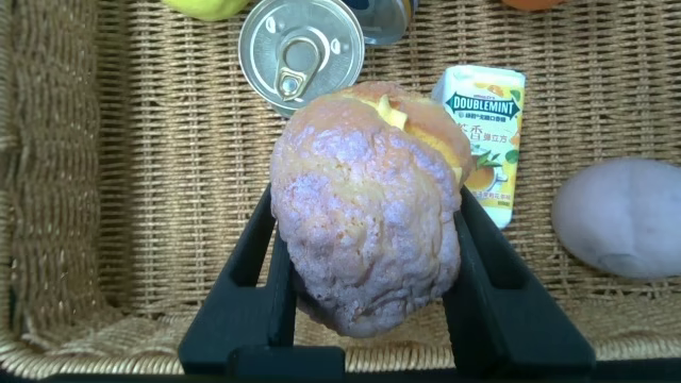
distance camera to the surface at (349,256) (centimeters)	8
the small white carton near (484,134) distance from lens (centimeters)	17
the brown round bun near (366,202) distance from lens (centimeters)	8
